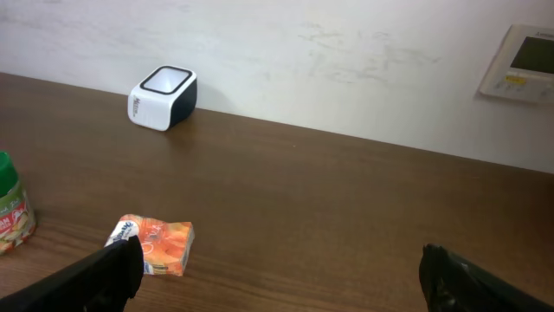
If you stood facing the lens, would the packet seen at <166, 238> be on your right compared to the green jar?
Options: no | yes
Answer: no
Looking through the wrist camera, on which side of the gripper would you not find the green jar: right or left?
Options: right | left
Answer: right
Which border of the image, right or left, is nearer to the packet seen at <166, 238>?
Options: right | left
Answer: left
